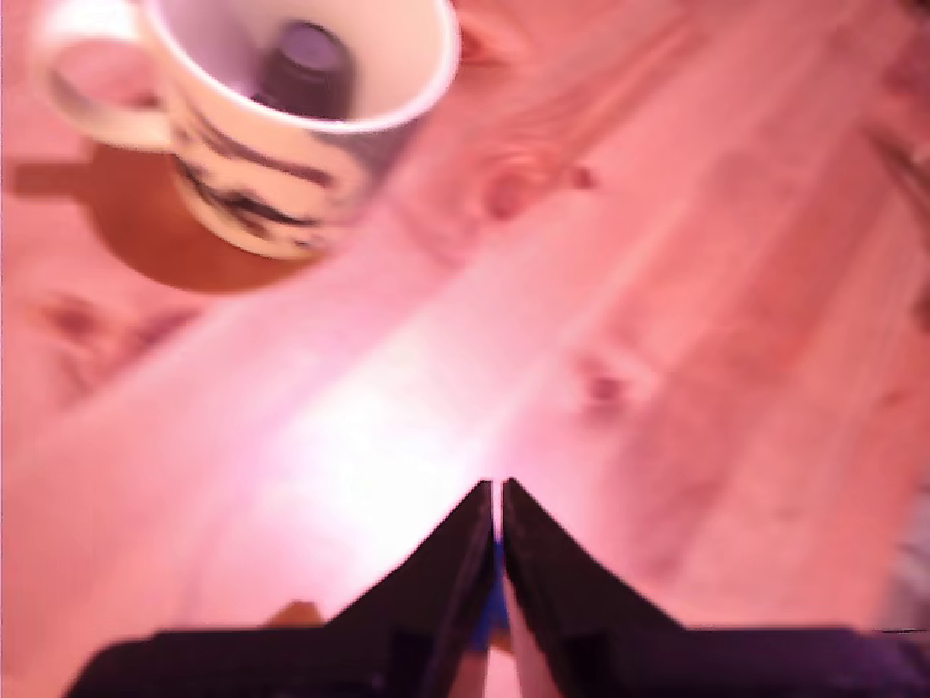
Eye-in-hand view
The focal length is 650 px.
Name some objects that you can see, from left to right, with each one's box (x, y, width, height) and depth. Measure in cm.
1. white mug: [32, 0, 427, 259], 18.6 cm
2. black cylindrical object: [253, 22, 102, 97], 20.8 cm

